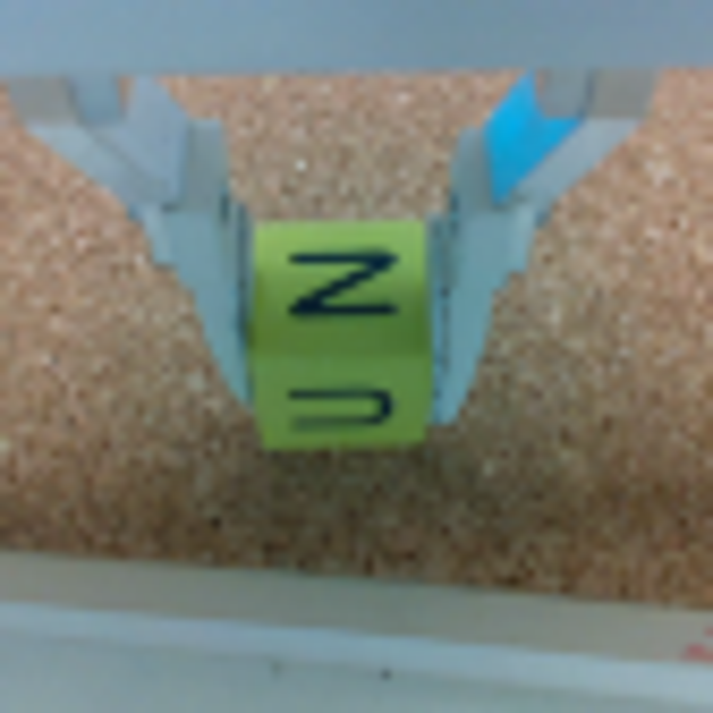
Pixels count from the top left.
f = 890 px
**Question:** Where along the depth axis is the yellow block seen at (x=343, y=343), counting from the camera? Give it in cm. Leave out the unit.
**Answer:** 17.6

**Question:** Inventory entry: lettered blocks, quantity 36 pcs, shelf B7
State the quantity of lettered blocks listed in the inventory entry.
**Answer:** The listed quantity is 36 pcs.

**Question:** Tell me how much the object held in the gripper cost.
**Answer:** Can't tell from the photo.

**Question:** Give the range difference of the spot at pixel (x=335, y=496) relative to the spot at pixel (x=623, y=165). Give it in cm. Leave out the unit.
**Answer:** -5.4

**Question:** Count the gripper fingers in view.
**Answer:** There are two gripper fingers.

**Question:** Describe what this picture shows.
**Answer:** A gripper with two pale grey fingers holds a yellow-green block marked with dark letters above a speckled brown surface, with a pale ledge along the bottom.

